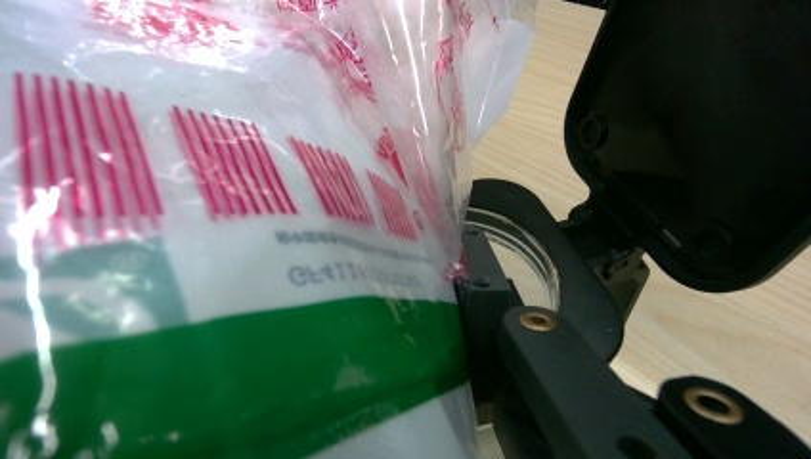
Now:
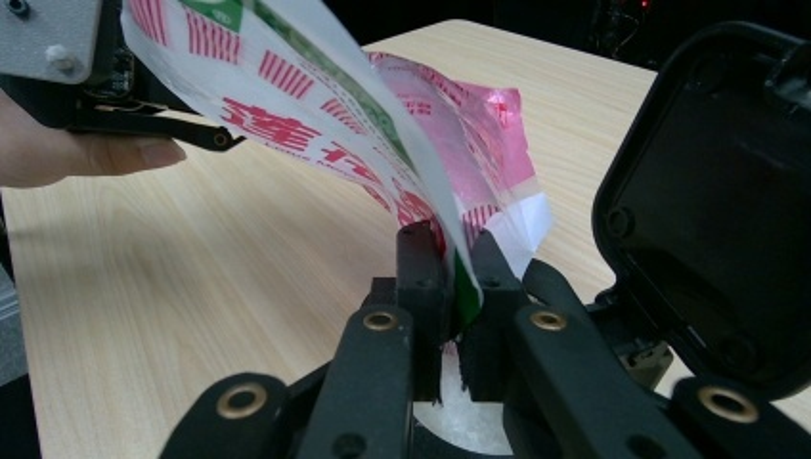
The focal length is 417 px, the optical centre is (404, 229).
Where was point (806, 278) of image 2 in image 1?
[783, 149]
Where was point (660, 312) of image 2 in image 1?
[635, 220]
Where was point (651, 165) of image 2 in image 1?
[623, 63]
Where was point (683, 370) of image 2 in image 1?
[663, 300]
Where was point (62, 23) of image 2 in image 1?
out of view
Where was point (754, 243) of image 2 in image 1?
[730, 124]
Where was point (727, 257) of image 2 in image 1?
[702, 146]
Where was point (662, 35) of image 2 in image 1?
out of view
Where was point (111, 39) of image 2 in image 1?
out of view
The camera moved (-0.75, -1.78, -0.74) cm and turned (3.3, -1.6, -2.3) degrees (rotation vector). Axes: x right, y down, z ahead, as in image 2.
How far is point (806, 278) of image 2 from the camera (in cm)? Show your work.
In image 1: (783, 149)
Lens distortion: small
Without the rotation = (783, 149) rotated by (-3.3, 1.6, 2.3) degrees = (804, 188)
Disparity in y = 188 - 278 = -90 px
Pixels from centre = 188 - 229 = -41 px
Depth = (focal length · move down - pixels from centre · move ahead) / disparity = (417 · (-1.78) - (-41) · (-0.74)) / (-90) = (-742.26 - 30.34) / (-90) = -772.6 / (-90) = 8.6 cm
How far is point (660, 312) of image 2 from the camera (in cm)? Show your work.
In image 1: (635, 220)
Lens distortion: small
Without the rotation = (635, 220) rotated by (-3.3, 1.6, 2.3) degrees = (650, 254)
Disparity in y = 254 - 312 = -58 px
Pixels from centre = 254 - 229 = 25 px
Depth = (focal length · move down - pixels from centre · move ahead) / disparity = (417 · (-1.78) - 25 · (-0.74)) / (-58) = (-742.26 - (-18.5)) / (-58) = -723.76 / (-58) = 12.5 cm
